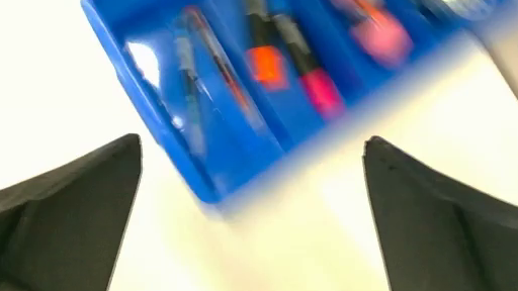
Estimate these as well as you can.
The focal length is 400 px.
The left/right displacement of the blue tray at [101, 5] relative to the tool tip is 133 millimetres to the left.
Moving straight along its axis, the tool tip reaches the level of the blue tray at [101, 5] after 186 millimetres.
